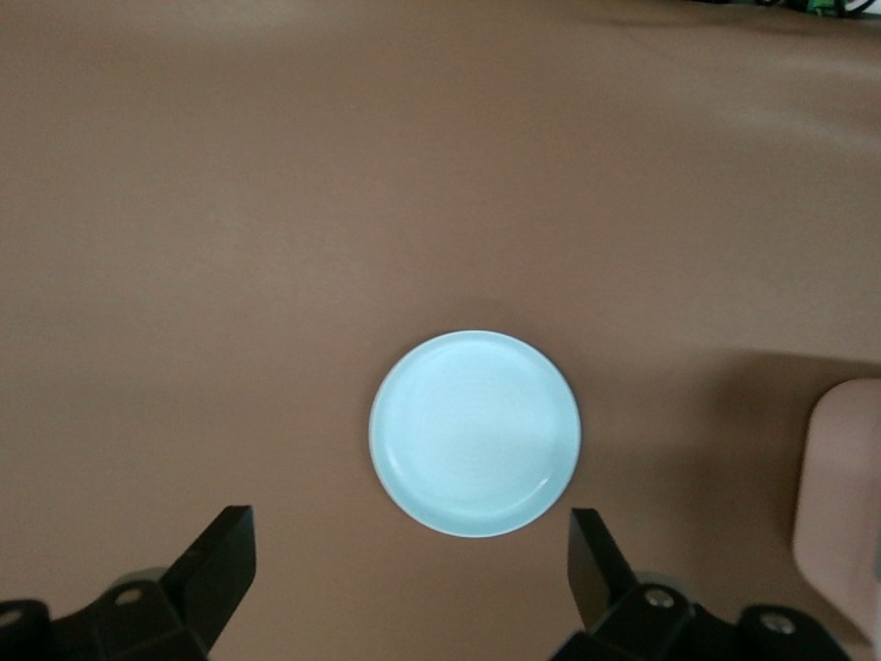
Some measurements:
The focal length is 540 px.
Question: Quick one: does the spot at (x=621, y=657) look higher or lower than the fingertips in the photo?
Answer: Lower

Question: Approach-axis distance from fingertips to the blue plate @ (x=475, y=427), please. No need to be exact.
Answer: About 32 cm

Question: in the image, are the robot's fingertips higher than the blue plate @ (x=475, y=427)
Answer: No

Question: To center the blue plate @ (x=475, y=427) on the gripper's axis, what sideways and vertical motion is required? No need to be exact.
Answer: 4 cm to the right, then 5 cm down

